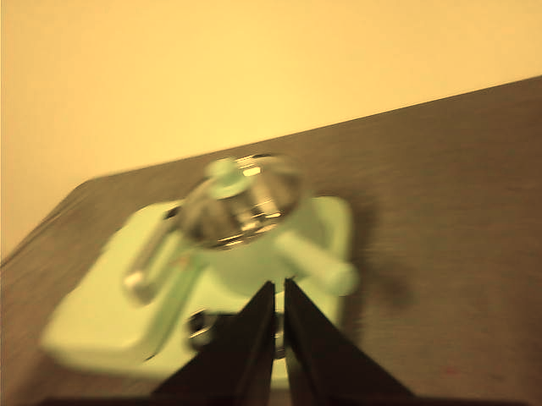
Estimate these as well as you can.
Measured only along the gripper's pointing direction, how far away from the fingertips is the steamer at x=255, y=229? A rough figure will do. Close to 226 mm.
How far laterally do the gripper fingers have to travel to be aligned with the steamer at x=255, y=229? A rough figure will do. Estimate: 22 mm to the left.
